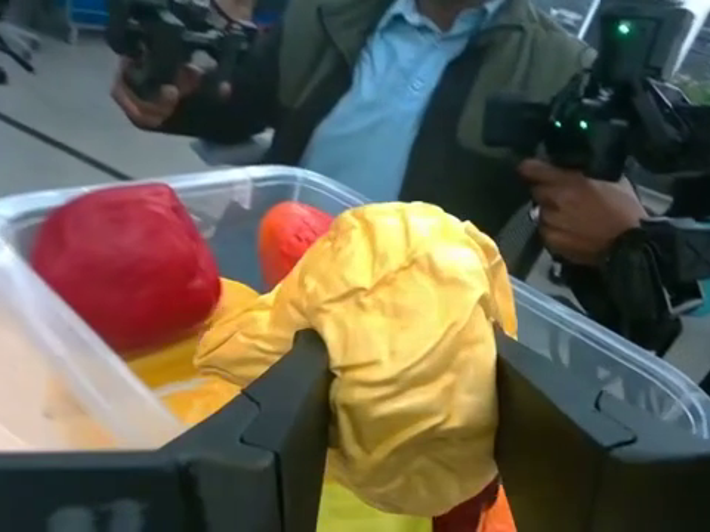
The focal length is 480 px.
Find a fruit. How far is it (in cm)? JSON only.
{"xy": [122, 256], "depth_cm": 16.3}
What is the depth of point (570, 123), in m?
0.417
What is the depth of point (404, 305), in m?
0.091
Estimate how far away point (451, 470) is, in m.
0.094
